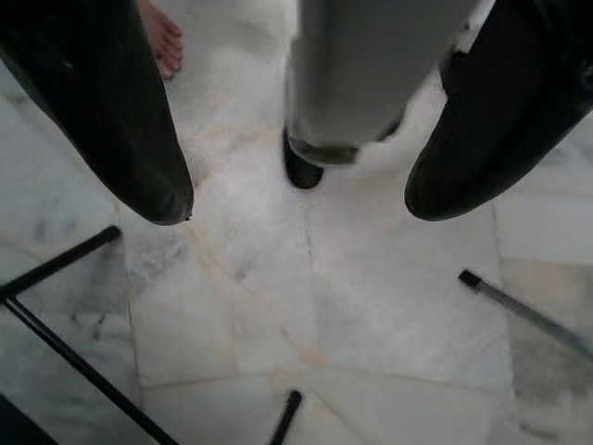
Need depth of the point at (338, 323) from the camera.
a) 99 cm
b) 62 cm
b)
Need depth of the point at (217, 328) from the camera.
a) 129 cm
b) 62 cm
b)
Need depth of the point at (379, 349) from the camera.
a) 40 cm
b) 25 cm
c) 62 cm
c)
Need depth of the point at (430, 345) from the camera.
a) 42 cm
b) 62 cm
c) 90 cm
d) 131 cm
b)
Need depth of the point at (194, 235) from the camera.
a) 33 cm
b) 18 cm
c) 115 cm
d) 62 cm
d)
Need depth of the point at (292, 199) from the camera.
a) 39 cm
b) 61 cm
b)
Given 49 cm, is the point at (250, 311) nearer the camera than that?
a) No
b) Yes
a)
